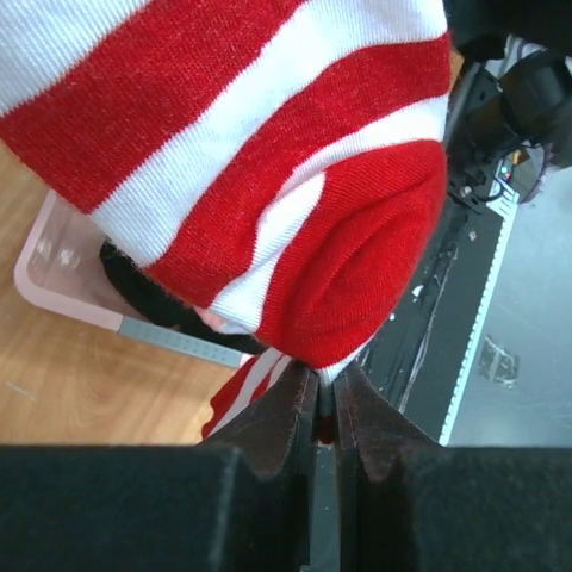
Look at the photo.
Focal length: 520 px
Input: Compute the distance from the fingertips to the red-white striped sock.
Output: 81 mm
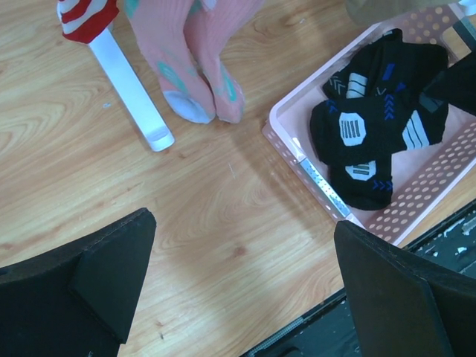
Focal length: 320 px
Input: Compute the distance from the fingertips to the pink sock seen at (214,22).
Output: 149 mm
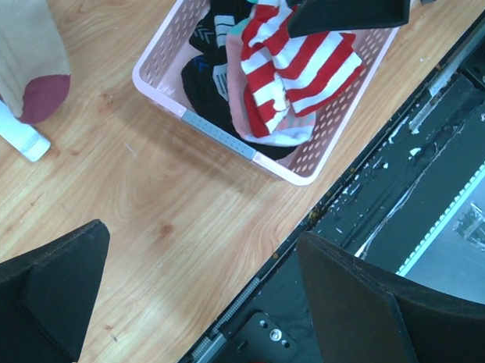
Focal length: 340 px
Input: Compute the distance from the fingertips to the red-white striped sock.
Output: 233 mm
